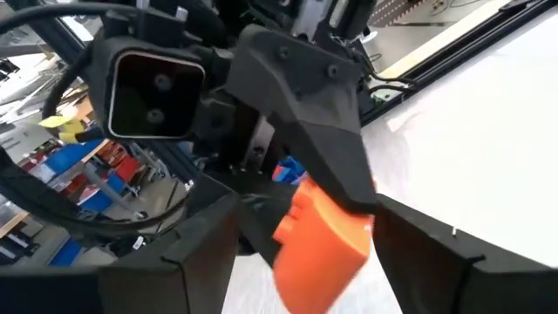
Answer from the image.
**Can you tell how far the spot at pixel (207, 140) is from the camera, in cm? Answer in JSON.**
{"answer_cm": 15.7}

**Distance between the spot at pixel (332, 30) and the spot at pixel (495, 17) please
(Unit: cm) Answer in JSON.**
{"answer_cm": 61.1}

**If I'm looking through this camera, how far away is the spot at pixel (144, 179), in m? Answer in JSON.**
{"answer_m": 4.089}

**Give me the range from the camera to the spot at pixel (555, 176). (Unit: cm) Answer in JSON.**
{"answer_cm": 27.7}

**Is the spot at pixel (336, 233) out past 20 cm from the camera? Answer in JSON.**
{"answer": false}

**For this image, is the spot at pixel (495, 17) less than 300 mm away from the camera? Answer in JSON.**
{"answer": false}

